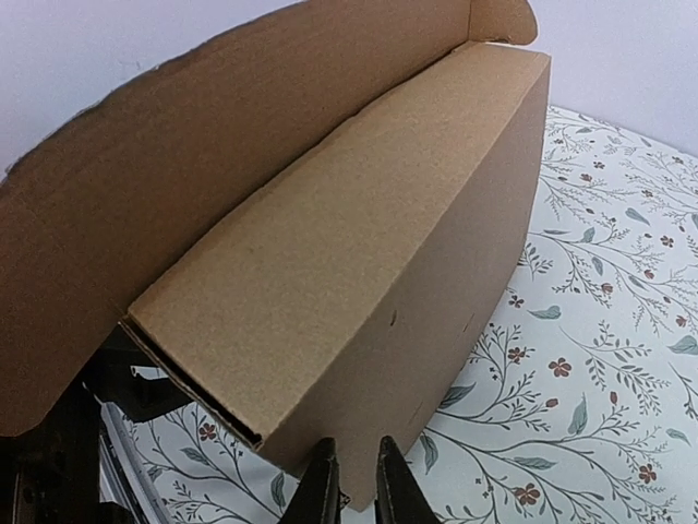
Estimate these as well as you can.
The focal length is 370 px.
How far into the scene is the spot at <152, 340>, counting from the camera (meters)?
0.086
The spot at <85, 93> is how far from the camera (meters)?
0.416
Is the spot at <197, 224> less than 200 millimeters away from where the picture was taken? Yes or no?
yes
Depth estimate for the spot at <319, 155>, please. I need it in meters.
0.128
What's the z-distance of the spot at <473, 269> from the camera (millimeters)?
159
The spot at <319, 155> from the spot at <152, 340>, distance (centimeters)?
8.2
